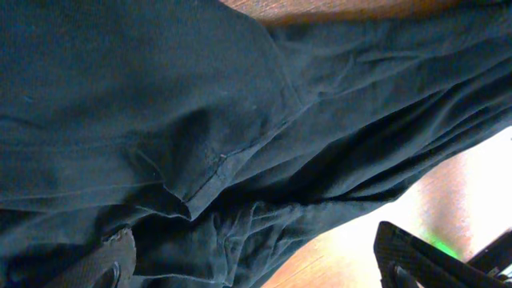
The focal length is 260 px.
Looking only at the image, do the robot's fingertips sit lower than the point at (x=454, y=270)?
no
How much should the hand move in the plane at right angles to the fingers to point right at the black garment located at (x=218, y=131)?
0.7 inches to the left, 0.8 inches up
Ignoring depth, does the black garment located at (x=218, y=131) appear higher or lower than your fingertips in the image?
higher
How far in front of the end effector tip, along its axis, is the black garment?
2.0 inches
